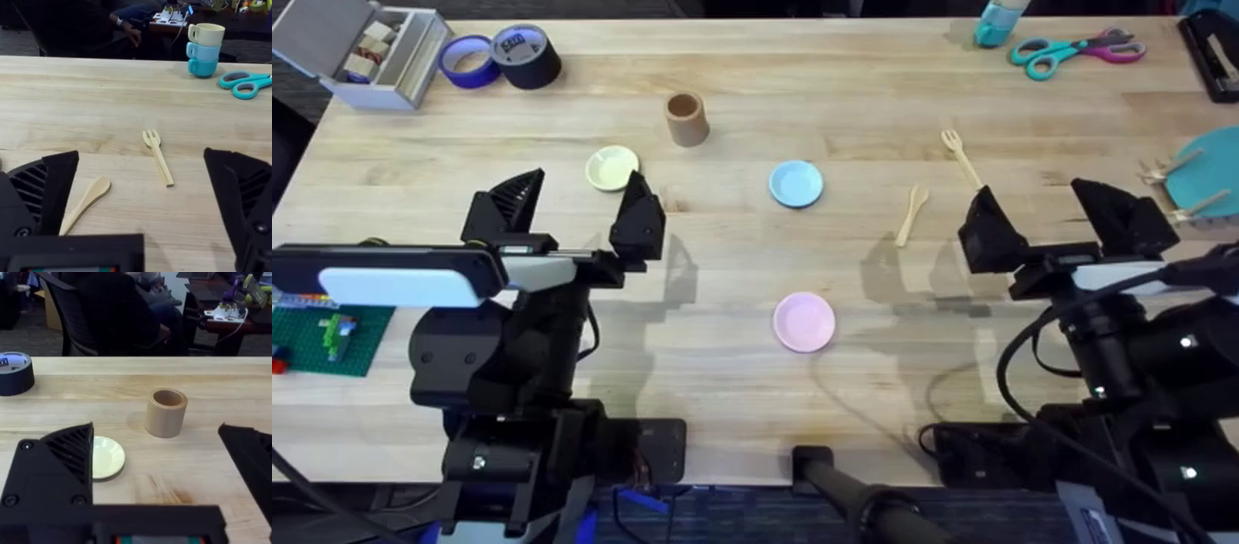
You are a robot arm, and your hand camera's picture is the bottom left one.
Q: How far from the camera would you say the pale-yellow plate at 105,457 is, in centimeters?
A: 38.8 centimeters
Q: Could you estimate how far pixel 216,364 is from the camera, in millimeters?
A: 666 millimeters
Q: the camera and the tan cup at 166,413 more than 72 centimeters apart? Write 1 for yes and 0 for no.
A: 0
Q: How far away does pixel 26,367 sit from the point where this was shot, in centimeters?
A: 49.3 centimeters
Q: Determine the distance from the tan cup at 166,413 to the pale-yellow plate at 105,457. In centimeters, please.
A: 10.9 centimeters
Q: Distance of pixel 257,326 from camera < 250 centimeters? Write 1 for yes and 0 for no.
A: 1
